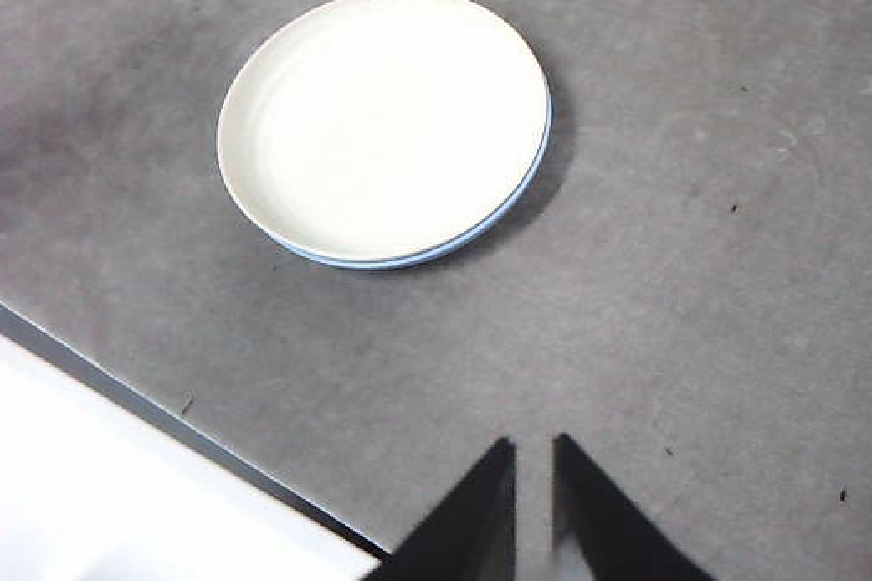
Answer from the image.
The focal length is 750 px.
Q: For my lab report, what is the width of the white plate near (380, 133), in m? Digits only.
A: 0.200
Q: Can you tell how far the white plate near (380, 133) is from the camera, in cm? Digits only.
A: 48.5
